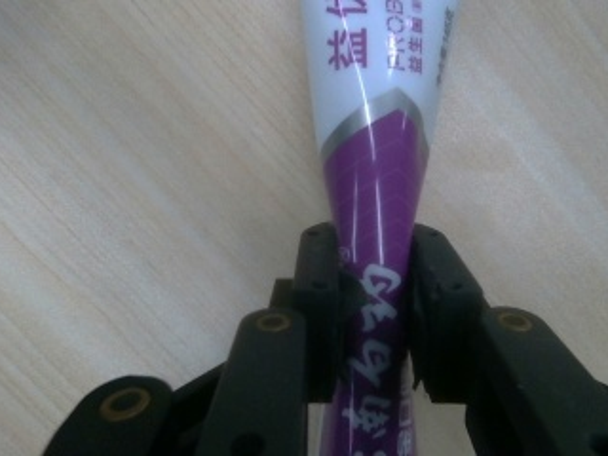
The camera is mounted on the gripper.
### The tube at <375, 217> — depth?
77 mm

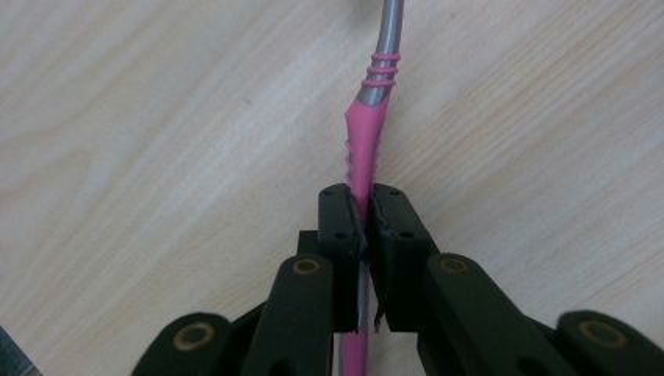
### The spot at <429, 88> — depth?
116 mm

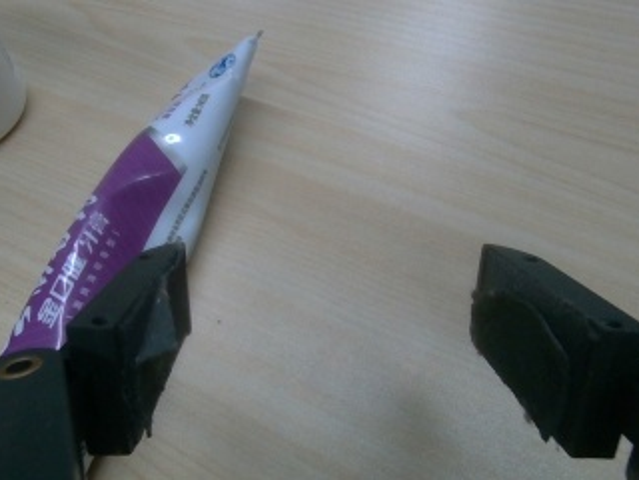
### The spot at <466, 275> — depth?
154 mm

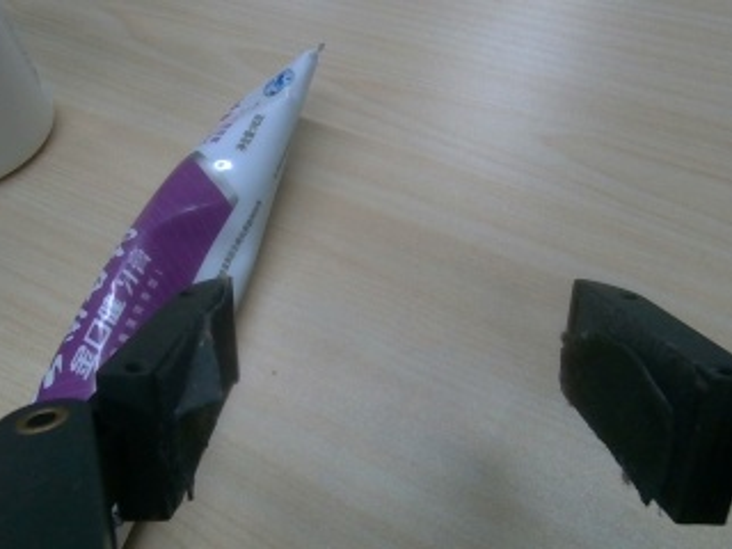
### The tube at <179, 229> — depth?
140 mm

